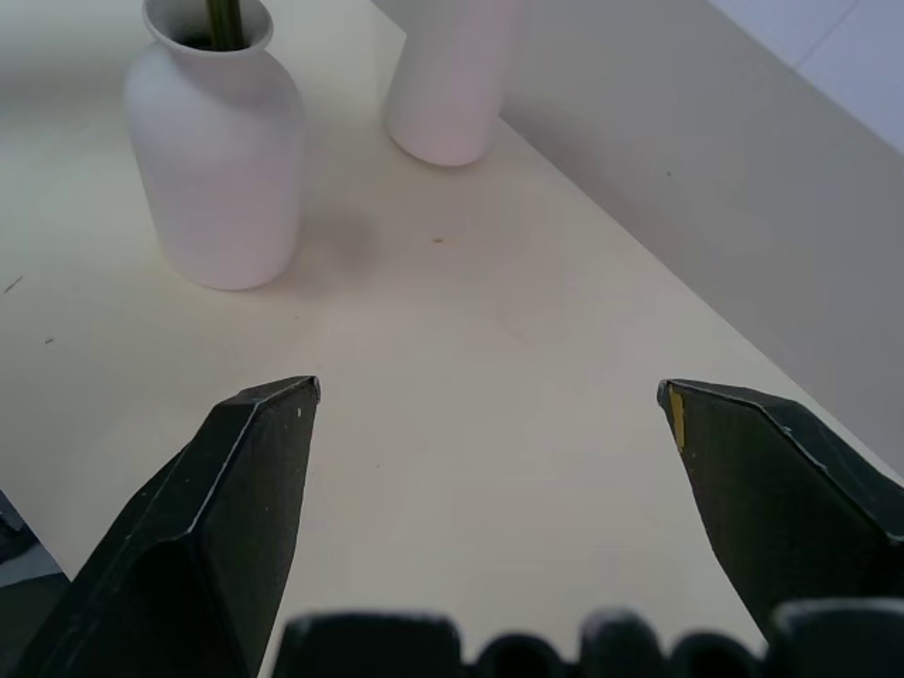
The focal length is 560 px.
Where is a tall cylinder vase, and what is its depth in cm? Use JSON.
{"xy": [215, 116], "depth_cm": 22.1}
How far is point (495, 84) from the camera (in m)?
0.36
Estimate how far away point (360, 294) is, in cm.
35.3
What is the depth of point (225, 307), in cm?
32.0
